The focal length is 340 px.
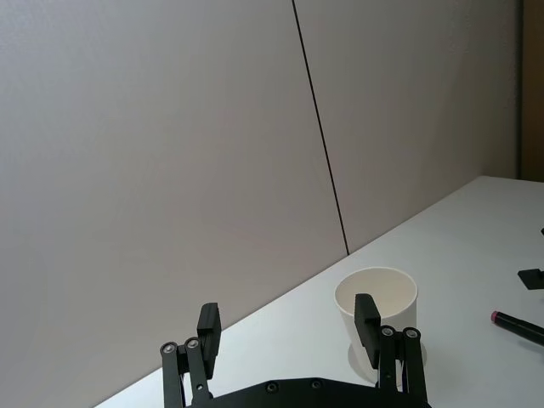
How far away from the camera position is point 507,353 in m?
0.383

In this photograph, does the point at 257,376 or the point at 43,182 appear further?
the point at 257,376

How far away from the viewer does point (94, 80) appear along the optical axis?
0.391 meters

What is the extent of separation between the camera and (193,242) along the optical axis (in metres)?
0.492

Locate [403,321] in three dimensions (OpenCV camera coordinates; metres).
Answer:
(0.133, 0.125, 0.340)

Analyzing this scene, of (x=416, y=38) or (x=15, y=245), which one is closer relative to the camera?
(x=15, y=245)

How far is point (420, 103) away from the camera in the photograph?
65.0cm

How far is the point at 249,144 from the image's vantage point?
0.505m

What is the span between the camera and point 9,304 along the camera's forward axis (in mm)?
387

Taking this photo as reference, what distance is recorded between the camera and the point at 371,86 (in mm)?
588

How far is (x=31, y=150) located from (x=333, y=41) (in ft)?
1.476

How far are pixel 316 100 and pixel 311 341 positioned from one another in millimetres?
369

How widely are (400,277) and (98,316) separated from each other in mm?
389

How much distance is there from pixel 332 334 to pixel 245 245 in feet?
0.609

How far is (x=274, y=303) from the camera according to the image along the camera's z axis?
1.836 ft

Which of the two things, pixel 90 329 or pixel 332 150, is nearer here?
pixel 90 329

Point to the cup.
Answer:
(376,299)

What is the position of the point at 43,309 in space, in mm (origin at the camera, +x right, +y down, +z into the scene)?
(-282, 136, 408)
